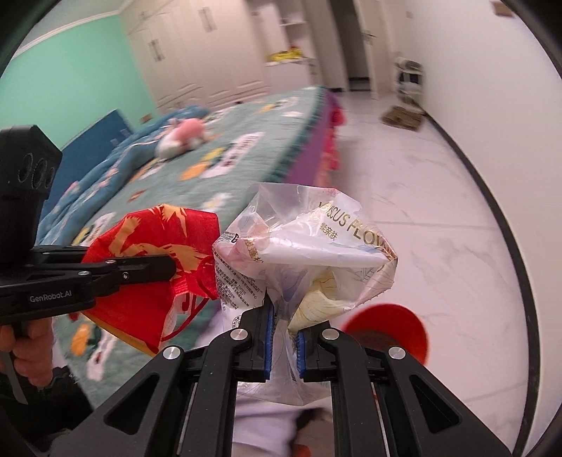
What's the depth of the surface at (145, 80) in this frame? I'd say 188.0 centimeters.
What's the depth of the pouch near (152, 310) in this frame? I'd say 13.3 centimeters.
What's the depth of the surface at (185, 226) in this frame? I'd say 15.2 centimeters.
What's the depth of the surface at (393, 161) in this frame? I'd say 126.8 centimeters.
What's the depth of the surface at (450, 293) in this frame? I'd say 63.8 centimeters.
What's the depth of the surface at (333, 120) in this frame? I'd say 123.7 centimeters.
